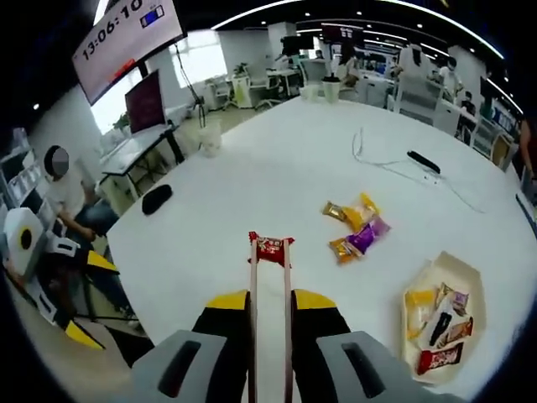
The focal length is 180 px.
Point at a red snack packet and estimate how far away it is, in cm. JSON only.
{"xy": [269, 247], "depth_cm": 15.4}
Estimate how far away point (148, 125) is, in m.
0.545
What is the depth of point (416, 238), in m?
0.232
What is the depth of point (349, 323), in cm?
17.8
